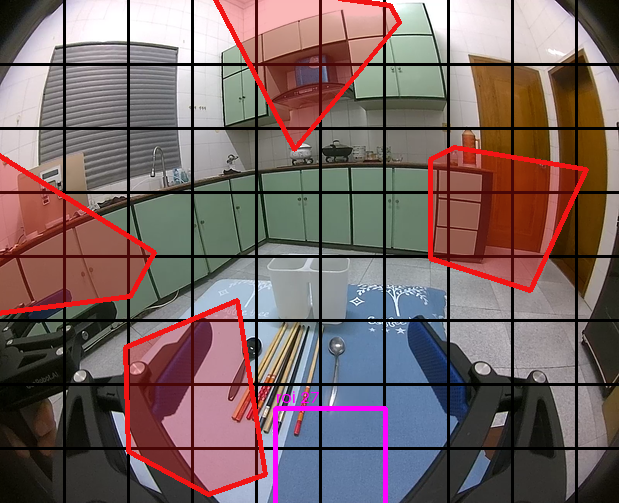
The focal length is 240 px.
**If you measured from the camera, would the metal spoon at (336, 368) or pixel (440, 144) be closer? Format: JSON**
{"value": "metal spoon at (336, 368)"}

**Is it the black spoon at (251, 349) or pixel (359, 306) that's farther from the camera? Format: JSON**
{"value": "pixel (359, 306)"}

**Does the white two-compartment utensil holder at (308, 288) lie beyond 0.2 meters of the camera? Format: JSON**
{"value": true}

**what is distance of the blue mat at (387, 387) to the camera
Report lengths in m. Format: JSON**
{"value_m": 0.301}

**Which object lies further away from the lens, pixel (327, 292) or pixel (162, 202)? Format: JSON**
{"value": "pixel (162, 202)"}

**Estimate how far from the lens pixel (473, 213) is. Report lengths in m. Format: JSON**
{"value_m": 1.534}

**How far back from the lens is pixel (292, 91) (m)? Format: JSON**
{"value_m": 1.864}

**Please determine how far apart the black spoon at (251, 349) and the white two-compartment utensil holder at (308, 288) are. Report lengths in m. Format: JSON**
{"value_m": 0.156}

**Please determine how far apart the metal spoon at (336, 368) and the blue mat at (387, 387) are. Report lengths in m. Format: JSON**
{"value_m": 0.090}

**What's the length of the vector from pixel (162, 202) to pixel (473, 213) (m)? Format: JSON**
{"value_m": 2.294}

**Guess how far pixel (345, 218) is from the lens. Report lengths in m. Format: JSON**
{"value_m": 2.067}

